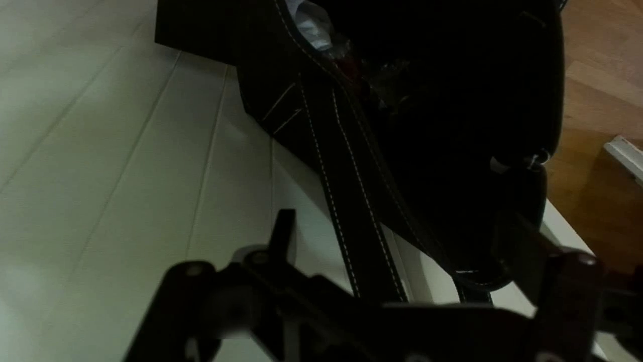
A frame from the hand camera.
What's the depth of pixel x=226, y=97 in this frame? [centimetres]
About 59 centimetres
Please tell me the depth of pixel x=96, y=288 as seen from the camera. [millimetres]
About 313 millimetres
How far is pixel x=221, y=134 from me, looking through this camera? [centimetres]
About 53 centimetres
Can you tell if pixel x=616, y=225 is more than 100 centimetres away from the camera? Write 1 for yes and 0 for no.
1
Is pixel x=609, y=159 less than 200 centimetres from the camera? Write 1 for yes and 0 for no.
1
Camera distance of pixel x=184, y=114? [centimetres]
About 53 centimetres
